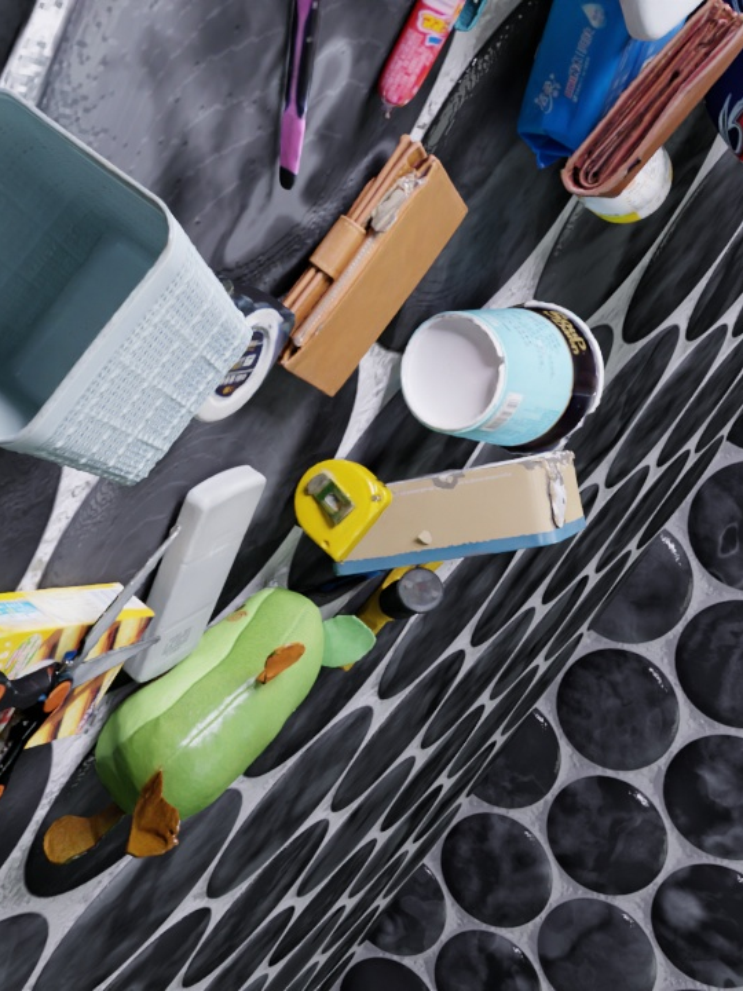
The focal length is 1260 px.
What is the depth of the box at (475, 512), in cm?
87.7
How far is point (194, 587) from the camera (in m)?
0.74
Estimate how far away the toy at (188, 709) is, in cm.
82.3
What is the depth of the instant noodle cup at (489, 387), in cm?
85.1
